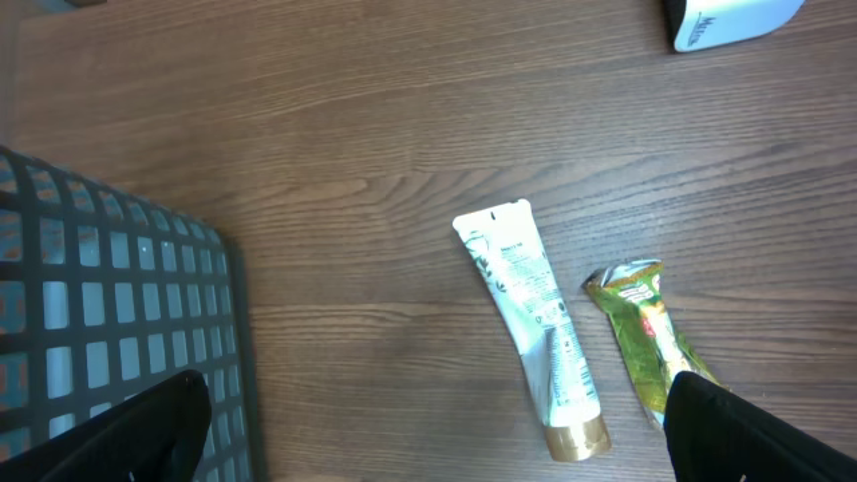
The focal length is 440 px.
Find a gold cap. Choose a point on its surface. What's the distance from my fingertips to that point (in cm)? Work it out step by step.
Where the fingertips would meet: pixel (425, 396), depth ≈ 9.5 cm
Gold cap: pixel (579, 442), depth ≈ 32.6 cm
Forward = object depth - fingertip depth = 32.6 - 9.5 = 23.1 cm
Right of the fingertips ≈ 11.3 cm
Down from the fingertips ≈ 11.7 cm
Distance = √(forward² + right² + down²) = √(23.1² + 11.3² + 11.7²) = 28.3 cm
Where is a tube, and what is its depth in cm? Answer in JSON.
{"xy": [498, 232], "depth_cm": 37.3}
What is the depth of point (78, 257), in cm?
25.3
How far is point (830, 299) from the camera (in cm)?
34.0
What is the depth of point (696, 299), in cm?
36.1
